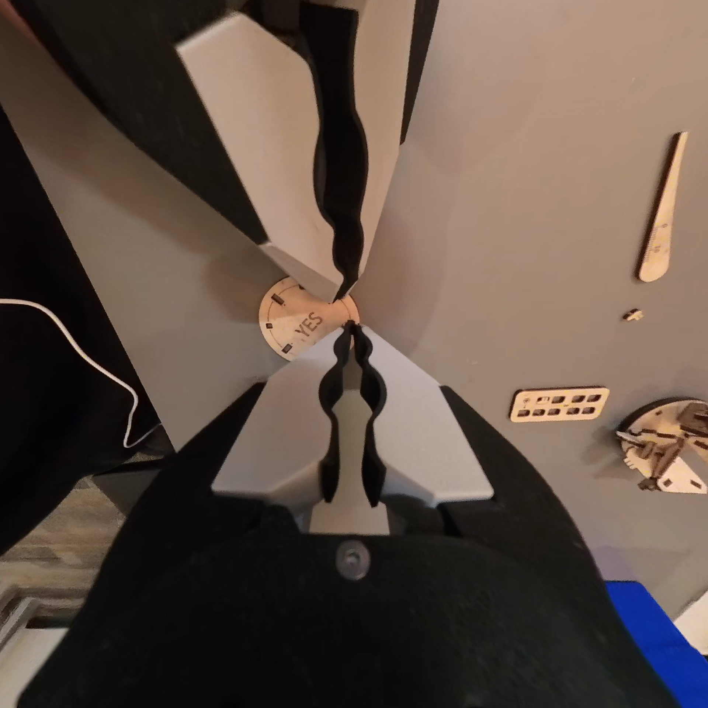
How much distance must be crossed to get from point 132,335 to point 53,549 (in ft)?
7.901

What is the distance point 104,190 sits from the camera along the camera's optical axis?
12.8 cm

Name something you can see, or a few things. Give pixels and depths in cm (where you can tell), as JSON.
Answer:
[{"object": "slotted wooden strip", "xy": [557, 405], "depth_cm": 18.3}, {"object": "small chip", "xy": [632, 315], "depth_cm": 15.1}, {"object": "disc", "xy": [302, 322], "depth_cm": 15.8}, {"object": "white cable", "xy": [108, 373]}, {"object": "round wooden assembly", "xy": [666, 440], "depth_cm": 16.4}]

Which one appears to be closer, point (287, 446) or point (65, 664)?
point (65, 664)

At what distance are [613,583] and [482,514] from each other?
15.27 inches

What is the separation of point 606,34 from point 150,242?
0.195m

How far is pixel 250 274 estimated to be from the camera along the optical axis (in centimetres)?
14.7

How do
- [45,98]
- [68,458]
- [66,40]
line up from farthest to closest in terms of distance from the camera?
[68,458], [45,98], [66,40]

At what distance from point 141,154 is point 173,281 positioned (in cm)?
5.3

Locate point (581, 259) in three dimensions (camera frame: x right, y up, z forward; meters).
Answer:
(0.108, 0.045, 0.141)

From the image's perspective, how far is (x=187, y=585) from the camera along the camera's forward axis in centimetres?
4.7

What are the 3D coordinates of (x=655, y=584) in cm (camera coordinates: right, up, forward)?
(30.9, -23.6, 30.4)

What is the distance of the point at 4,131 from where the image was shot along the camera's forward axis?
0.398 ft

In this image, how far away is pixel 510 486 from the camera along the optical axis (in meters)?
0.065

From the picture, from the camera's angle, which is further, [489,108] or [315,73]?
[489,108]

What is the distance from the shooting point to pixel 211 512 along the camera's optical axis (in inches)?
2.37

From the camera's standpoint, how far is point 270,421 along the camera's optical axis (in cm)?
8.1

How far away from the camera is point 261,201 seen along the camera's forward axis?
0.233 feet
